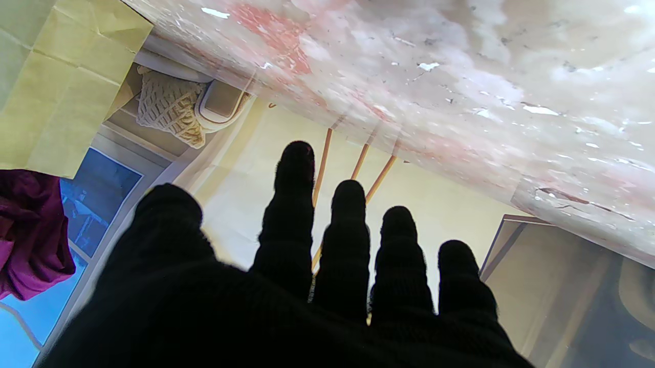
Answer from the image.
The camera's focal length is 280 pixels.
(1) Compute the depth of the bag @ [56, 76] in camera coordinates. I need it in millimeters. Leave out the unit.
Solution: 360
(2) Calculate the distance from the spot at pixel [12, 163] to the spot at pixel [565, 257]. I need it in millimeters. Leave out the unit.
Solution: 832
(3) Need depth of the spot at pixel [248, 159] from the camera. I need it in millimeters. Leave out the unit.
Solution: 701
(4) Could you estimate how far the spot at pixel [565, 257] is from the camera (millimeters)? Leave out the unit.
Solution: 474
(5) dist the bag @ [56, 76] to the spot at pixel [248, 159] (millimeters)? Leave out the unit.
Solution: 384
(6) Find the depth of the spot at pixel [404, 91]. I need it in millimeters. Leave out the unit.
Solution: 249
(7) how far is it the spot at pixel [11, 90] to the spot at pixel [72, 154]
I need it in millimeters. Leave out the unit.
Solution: 107
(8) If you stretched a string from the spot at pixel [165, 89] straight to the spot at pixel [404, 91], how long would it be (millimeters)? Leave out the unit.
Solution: 710
